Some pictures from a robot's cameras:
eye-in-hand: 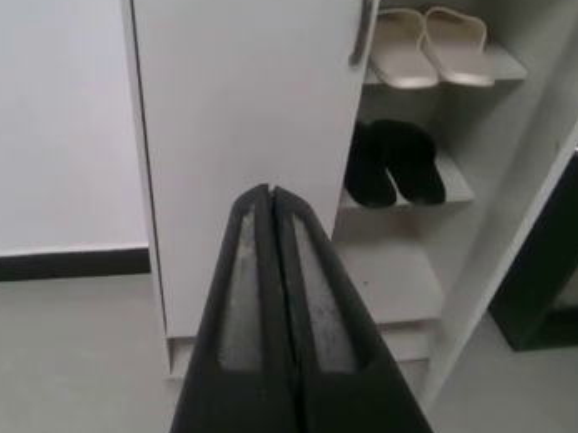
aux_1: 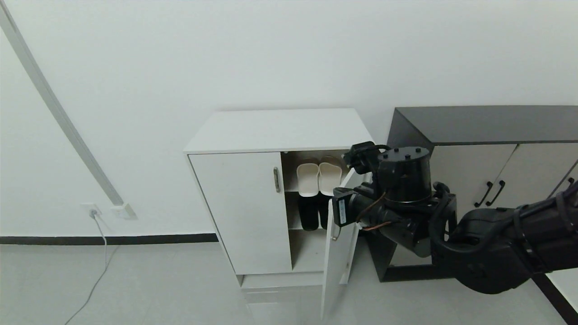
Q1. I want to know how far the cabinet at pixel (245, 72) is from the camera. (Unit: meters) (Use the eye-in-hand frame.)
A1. 0.542 meters

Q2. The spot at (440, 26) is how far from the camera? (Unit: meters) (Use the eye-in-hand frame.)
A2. 0.714 meters

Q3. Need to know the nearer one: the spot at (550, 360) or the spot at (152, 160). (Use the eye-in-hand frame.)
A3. The spot at (152, 160)

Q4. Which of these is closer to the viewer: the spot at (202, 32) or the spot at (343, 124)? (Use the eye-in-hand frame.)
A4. The spot at (202, 32)

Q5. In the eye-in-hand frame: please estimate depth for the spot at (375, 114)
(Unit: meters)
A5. 0.928 meters

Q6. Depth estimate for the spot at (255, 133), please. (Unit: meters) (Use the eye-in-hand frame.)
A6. 0.595 meters

